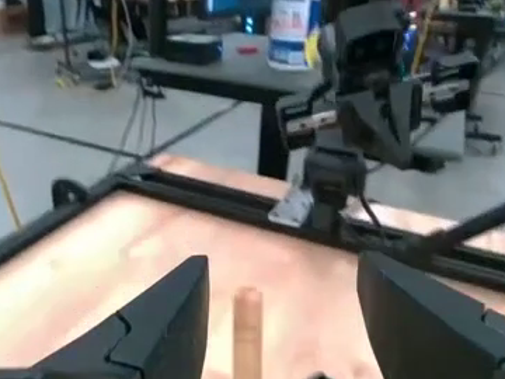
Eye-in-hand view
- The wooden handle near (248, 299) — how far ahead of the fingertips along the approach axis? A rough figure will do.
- 12 centimetres
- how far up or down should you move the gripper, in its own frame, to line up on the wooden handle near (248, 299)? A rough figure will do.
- 9 centimetres down
